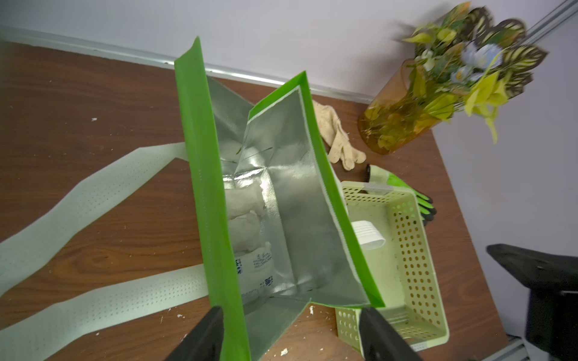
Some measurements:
Operator: What is the depth value of the spot at column 92, row 77?
Robot: 0.393 metres
Operator: What depth does the camera see the spot at column 427, row 53 at?
Robot: 0.445 metres
Operator: Are the camera and the spot at column 119, row 126 separated by more than 0.7 metres? Yes or no?
Robot: no
Operator: Looking at this photo, is the spot at column 411, row 158 farther from the camera than the spot at column 420, row 18? Yes or no?
Robot: yes
Operator: How far do you reckon the spot at column 430, row 114 is from the spot at column 127, row 257?
Robot: 0.649 metres
